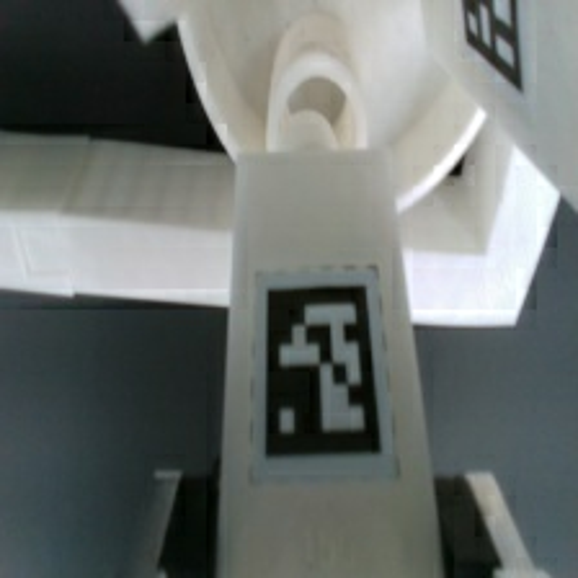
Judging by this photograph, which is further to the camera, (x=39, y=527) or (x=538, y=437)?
(x=39, y=527)

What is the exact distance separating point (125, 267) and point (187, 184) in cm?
2.8

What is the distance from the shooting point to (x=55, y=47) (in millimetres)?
150

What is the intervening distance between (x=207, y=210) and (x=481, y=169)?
4.00 inches

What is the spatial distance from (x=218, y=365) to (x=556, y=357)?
0.173 m

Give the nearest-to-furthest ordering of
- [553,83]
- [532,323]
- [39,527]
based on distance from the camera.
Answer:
[553,83], [532,323], [39,527]

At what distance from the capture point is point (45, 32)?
14.8 cm

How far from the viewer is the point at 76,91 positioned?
0.157m

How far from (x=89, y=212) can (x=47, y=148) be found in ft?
0.105

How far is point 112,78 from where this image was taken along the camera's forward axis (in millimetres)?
155

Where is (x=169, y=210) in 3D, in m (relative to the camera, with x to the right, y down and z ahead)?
(-0.045, -0.015, 0.148)

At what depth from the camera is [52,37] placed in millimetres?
149

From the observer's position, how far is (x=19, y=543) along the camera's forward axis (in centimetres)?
26.6

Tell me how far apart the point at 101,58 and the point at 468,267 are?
14.2cm

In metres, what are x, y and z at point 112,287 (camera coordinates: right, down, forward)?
(-0.067, 0.001, 0.152)

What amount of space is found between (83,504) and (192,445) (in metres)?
0.078

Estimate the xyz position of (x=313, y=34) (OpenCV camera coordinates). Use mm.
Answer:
(6, -43, 126)

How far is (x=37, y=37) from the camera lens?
14.9 cm

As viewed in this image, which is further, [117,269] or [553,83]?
[117,269]

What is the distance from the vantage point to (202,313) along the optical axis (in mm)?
197

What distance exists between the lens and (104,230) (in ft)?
0.475

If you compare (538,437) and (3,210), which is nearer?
(3,210)

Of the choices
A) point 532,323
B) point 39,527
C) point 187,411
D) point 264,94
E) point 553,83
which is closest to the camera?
point 553,83
